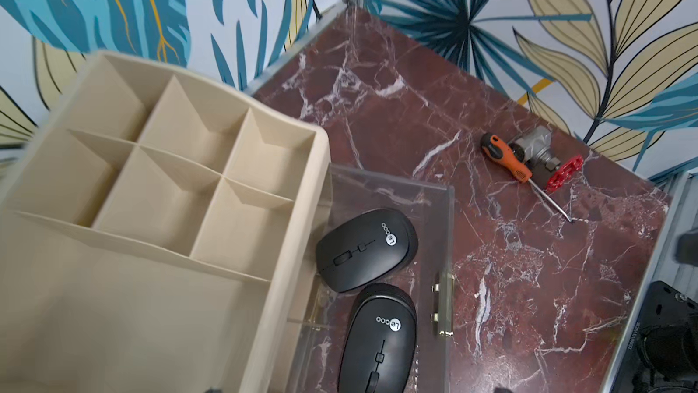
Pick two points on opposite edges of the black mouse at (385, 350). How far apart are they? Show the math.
Physical span ≈ 5.5 cm
Opposite edges: (345, 343), (413, 356)
Span in the image = √((413 - 345)² + (356 - 343)²) = 69 px
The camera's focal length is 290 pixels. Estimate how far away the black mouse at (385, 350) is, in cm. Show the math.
Distance = focal length · physical span / span in the image = 290 · 5.5 / 69 = 23.1 cm
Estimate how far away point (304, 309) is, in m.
0.27
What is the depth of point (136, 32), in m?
0.38
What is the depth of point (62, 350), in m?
0.18
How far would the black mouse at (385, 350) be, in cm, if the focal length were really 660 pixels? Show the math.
Distance = focal length · physical span / span in the image = 660 · 5.5 / 69 = 52.6 cm
